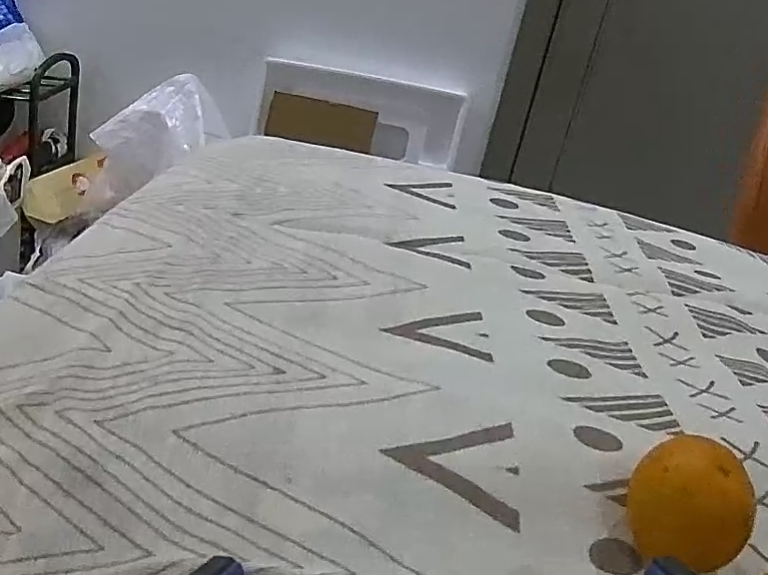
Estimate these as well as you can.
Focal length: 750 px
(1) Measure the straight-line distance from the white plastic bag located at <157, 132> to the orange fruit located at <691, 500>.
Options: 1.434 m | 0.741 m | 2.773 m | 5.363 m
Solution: 1.434 m
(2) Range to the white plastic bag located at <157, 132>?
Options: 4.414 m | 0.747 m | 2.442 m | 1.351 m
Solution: 1.351 m
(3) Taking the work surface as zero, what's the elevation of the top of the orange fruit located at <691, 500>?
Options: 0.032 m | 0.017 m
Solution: 0.032 m
